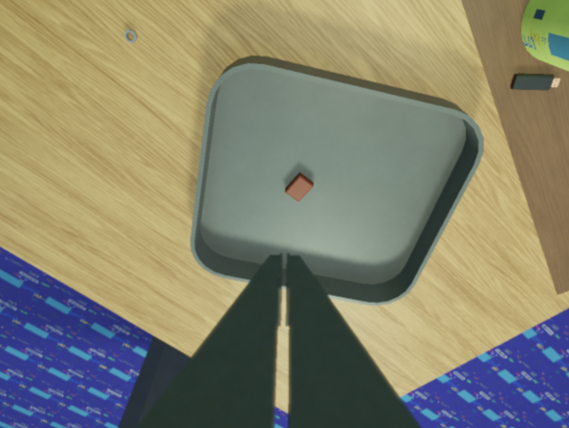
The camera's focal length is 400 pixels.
Prompt: Tell me the distance from the viewpoint to the block at (298, 187). [millimetres] Reply in plain English.
Response: Somewhere near 419 mm.

Prompt: Depth-wise, the plug at (534, 81) or pixel (111, 271): which comes first? Reply in plain English.
Response: That's the plug at (534, 81).

Prompt: What's the camera's distance to the nut at (127, 37)? [millimetres] Reply in plain English.
Response: It's 357 mm away.

Prompt: Give the 3D distance separating the tray at (352, 166) and the nut at (127, 37). [millimetres] Reply in plain English.
Response: Estimated: 244 mm.

Prompt: From where this photo was taken, how far away is the tray at (352, 166)? [millimetres] Reply in plain English.
Response: I'd estimate 417 mm.

